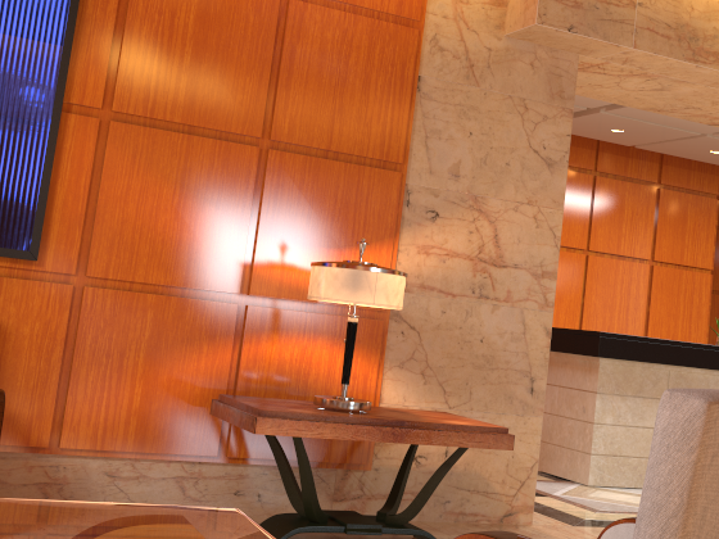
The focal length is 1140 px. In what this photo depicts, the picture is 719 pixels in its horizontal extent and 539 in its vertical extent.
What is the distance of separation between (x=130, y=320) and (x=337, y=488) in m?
1.40

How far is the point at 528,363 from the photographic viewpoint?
255 inches

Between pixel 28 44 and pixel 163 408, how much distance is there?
72.4 inches

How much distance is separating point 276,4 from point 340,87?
1.79ft

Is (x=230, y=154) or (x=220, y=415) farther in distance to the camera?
(x=230, y=154)

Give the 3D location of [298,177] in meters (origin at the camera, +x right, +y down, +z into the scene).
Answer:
(-0.31, -0.48, 5.91)

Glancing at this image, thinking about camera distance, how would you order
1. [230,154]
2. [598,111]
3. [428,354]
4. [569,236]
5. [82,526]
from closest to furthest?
[82,526] → [230,154] → [428,354] → [598,111] → [569,236]

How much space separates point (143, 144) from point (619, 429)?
183 inches

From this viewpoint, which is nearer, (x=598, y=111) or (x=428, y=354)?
(x=428, y=354)

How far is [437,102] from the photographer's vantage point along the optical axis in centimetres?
626

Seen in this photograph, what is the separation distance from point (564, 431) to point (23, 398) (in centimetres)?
472

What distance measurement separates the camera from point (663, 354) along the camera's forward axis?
8683 mm

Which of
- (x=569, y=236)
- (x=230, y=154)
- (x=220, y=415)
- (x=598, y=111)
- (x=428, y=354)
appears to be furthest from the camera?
(x=569, y=236)

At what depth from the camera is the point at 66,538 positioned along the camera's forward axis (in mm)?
2572

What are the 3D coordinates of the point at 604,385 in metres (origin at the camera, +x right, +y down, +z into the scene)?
(1.85, 0.88, 8.56)

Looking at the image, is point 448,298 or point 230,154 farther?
point 448,298

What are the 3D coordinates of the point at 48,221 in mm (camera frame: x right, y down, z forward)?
(-1447, -231, 5447)

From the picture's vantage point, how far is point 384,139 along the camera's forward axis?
6091 mm

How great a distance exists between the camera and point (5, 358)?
5.39m

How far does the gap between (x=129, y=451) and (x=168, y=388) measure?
0.34 m

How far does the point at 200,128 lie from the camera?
5.73m

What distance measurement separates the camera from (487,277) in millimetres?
6382

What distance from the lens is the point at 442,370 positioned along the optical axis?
628 cm
